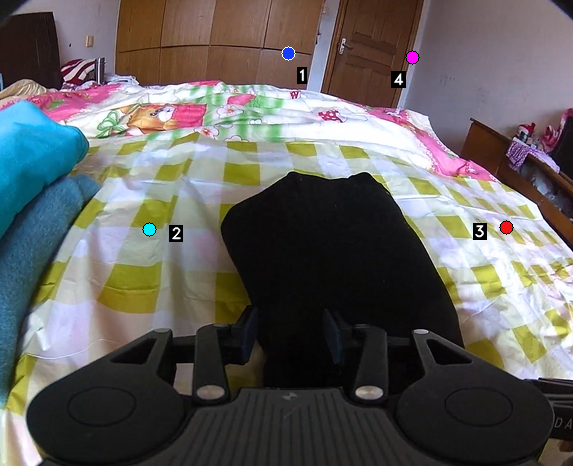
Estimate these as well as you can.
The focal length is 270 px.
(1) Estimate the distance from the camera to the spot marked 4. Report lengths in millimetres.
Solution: Depth: 2269 mm.
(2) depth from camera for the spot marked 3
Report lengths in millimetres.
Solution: Close to 428 mm.
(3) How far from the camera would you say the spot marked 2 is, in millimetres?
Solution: Maybe 262 mm.
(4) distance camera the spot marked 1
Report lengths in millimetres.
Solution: 1804 mm, roughly.
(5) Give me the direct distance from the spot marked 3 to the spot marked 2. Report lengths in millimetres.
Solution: Looks like 632 mm.
